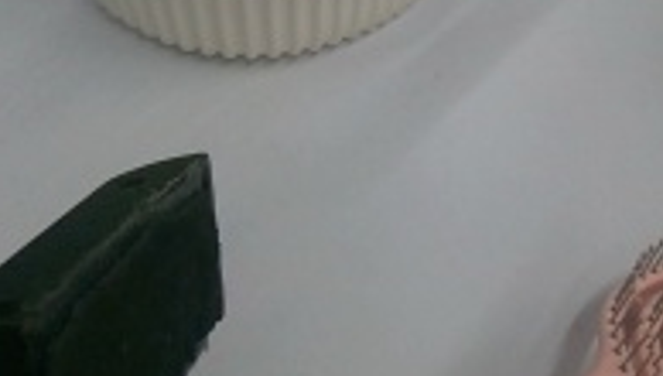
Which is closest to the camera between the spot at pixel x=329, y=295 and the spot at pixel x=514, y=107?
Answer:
spot at pixel x=329, y=295
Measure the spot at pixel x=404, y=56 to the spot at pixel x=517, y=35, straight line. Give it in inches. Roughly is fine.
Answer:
2
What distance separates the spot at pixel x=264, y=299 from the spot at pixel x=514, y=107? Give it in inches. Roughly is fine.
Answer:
4
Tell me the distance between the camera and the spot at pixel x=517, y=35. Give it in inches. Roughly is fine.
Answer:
11
